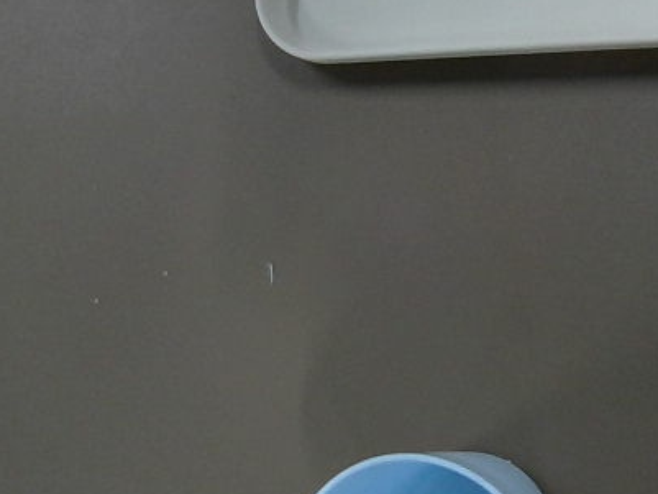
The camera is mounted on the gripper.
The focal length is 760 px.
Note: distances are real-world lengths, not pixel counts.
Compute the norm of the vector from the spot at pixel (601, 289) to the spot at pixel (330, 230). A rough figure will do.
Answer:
~11 cm
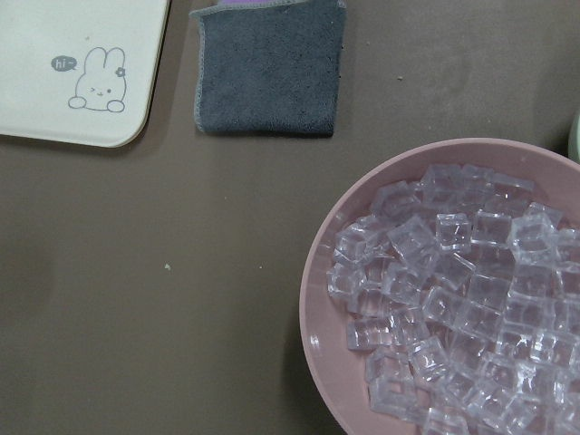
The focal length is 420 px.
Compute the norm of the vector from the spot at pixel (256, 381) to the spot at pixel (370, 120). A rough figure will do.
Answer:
~24 cm
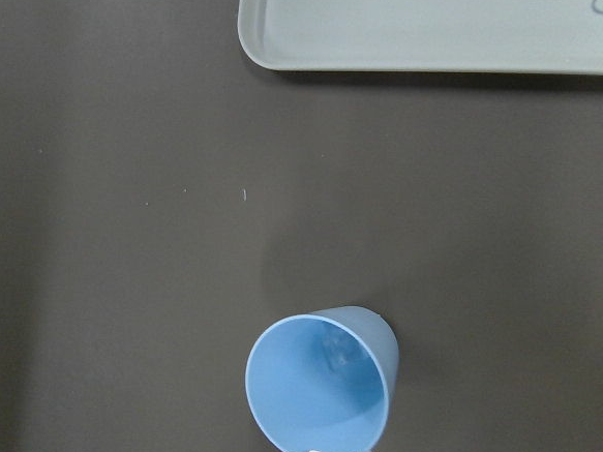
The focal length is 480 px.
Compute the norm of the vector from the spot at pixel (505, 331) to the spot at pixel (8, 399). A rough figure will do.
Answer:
~44 cm
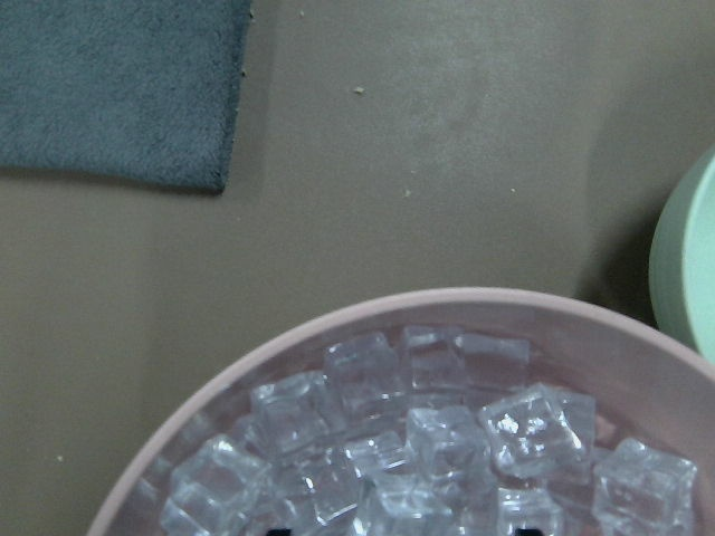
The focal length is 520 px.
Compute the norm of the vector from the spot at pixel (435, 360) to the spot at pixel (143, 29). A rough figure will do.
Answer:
~18 cm
